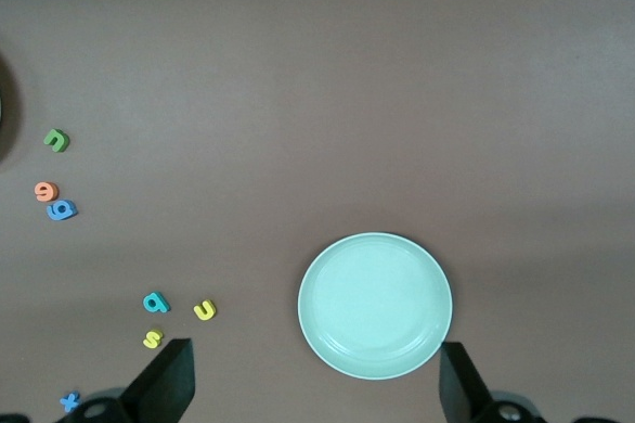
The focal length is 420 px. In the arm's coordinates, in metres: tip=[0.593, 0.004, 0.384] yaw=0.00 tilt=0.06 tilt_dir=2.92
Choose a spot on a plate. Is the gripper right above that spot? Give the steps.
Plate: at (375, 294)
Where the gripper would land: (353, 213)
Offset right in the picture ≈ 0.028 m
Offset up in the picture ≈ -0.109 m
Picture right, in the arm's axes = (cos(yaw), sin(yaw)) = (cos(0.00), sin(0.00)) = (1.000, 0.000)
Picture up, in the arm's axes = (-sin(yaw), cos(yaw)) = (0.000, 1.000)
Move = offset right × picture right + offset up × picture up = 0.028 × (1.000, 0.000) + (-0.109) × (0.000, 1.000) = (0.028, -0.109) m
Goal = tip + move = (0.593, 0.004) + (0.028, -0.109) = (0.621, -0.105) m
Length of the move = √(0.028² + (-0.109)²) = 0.113 m
Lined up (within 0.02 m)? 0.113 ≥ 0.02, so no
